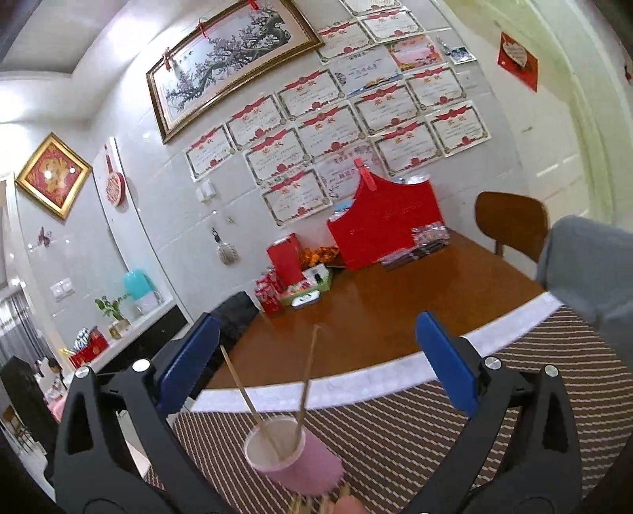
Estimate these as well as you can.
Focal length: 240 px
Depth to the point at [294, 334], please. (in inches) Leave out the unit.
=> 25.9
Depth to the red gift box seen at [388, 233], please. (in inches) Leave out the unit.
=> 33.8
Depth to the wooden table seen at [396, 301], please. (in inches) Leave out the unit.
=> 23.2
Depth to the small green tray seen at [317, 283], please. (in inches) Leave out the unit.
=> 34.8
